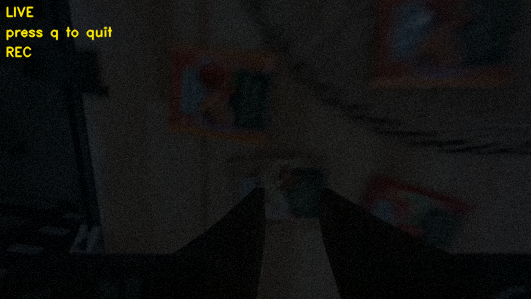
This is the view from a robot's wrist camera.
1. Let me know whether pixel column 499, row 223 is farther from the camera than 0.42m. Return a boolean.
False
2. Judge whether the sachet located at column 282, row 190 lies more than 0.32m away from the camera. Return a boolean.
False
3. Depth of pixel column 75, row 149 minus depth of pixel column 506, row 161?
~0.042m.
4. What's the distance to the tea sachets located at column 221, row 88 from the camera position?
~0.193m.
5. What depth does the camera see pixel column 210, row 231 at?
~0.070m.
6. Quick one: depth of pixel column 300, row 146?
~0.202m.
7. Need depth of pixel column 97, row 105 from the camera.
~0.213m.
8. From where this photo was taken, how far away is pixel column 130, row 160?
~0.224m.
